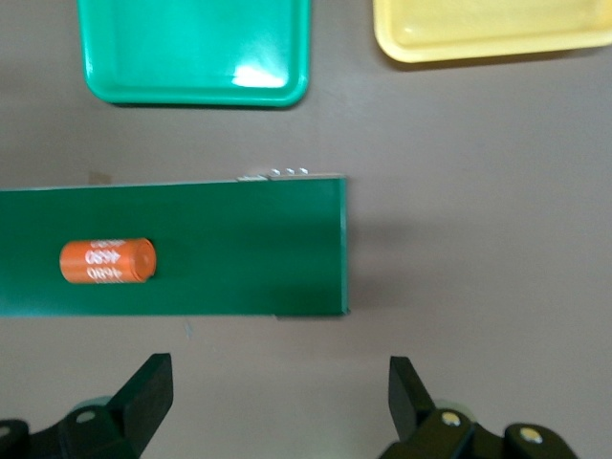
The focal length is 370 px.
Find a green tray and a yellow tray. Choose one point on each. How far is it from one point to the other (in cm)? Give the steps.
Green tray: at (245, 248), depth ≈ 39.6 cm
Yellow tray: at (417, 31), depth ≈ 40.4 cm
Offset in the image plane ≈ 30.3 cm
Depth offset = 40.4 - 39.6 = 0.8 cm
Distance = √(offset in the image plane² + depth offset²) = √(30.3² + 0.8²) = 30.3 cm
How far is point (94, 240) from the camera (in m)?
0.404
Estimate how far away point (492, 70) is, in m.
0.409
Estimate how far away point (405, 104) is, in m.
0.422
